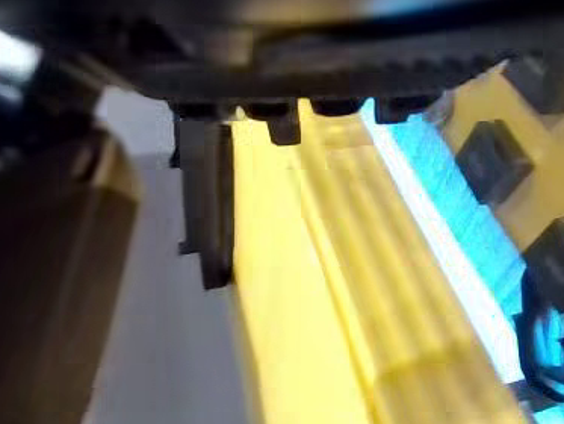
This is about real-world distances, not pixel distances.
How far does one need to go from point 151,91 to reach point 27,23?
1.7 cm

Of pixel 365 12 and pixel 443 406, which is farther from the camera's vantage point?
pixel 443 406

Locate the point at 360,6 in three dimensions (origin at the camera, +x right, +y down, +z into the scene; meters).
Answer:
(0.008, -0.022, 0.049)

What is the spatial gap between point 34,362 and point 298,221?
0.139 metres

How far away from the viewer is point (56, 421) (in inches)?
2.50

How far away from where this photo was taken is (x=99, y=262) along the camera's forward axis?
62mm

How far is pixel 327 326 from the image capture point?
17.2 cm

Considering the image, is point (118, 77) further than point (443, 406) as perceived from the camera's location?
No

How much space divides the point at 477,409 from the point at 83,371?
0.116 metres

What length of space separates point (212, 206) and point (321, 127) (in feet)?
1.007

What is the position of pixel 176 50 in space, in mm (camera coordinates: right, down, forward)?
(-12, -19, 53)

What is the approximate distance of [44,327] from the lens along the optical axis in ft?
0.183

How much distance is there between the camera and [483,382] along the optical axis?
142mm

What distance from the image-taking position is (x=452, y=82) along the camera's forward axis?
65 mm

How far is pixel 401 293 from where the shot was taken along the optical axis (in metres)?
0.157

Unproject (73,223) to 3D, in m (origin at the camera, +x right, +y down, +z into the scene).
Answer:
(-0.026, 0.001, 0.055)

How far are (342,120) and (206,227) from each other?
1.120ft

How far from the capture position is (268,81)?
0.202 ft

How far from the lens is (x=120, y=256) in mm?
67

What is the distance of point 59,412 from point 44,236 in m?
0.028
